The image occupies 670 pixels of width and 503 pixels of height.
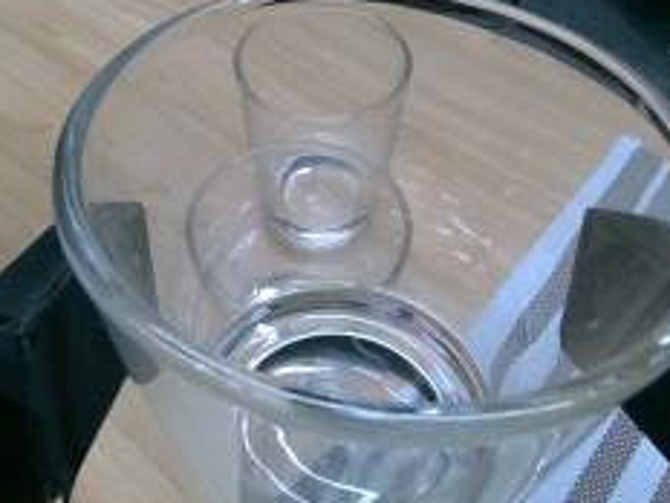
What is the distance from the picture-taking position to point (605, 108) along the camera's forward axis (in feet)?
0.28

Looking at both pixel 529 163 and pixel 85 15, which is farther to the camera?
pixel 85 15

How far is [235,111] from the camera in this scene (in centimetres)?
9.5

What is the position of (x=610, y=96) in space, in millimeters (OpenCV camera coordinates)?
(36, -20, 83)

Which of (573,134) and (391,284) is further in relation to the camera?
(391,284)

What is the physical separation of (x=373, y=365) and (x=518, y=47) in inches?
2.70

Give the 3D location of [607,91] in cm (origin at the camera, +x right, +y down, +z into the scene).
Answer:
(3.6, -2.1, 8.3)

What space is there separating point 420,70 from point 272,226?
3.6cm

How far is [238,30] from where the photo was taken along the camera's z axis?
0.290ft

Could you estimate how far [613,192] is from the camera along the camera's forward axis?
0.09m

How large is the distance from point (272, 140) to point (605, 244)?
5.1 centimetres

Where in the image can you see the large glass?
(391, 299)

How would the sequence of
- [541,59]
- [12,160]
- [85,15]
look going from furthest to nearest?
1. [85,15]
2. [12,160]
3. [541,59]

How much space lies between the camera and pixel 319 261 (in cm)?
11.9

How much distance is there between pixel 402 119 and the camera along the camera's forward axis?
0.324ft

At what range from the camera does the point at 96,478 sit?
0.23m

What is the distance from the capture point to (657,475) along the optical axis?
233 mm
